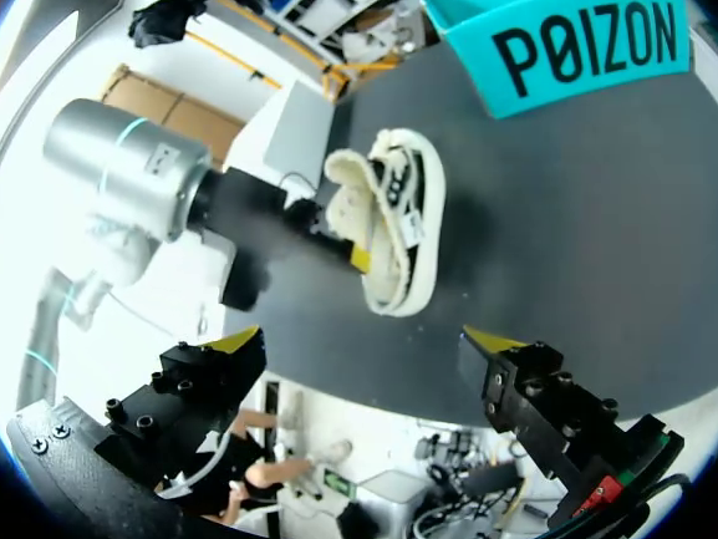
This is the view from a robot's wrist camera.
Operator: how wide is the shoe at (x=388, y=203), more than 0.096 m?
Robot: yes
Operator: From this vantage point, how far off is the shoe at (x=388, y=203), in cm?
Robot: 26.7 cm
